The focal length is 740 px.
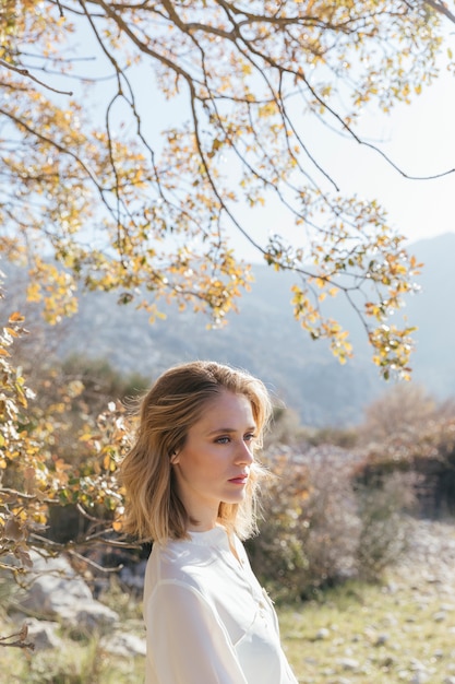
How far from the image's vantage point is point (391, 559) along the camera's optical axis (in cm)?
847

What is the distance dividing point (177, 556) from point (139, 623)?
16.3 ft

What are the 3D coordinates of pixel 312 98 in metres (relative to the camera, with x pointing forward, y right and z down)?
(4.43, 0.51, -1.46)

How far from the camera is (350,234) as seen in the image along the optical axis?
12.3ft

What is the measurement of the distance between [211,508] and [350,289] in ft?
6.13

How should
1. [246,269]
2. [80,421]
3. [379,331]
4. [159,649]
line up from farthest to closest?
[80,421] → [246,269] → [379,331] → [159,649]

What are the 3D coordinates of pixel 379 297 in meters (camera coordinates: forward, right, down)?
(3.51, 0.72, -0.21)

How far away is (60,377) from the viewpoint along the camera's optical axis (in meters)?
8.57

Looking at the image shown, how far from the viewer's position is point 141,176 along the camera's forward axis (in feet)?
14.6

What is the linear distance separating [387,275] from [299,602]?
4.93m

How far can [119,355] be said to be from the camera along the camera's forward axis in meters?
62.7

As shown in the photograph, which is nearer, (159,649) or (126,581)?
(159,649)

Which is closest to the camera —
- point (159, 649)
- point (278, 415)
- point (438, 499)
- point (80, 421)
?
point (159, 649)

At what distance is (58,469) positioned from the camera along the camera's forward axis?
2.68 m

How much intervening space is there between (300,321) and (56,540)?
5.06 m

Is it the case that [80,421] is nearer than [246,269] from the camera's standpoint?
No

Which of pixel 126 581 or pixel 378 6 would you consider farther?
pixel 126 581

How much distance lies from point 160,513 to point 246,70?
12.5 ft

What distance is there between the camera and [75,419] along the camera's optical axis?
9.27 m

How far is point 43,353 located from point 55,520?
1.92 metres

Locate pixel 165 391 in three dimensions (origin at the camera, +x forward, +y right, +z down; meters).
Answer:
(1.97, -0.17, 0.13)

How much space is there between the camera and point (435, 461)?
43.3 ft

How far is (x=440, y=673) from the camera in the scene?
567 cm
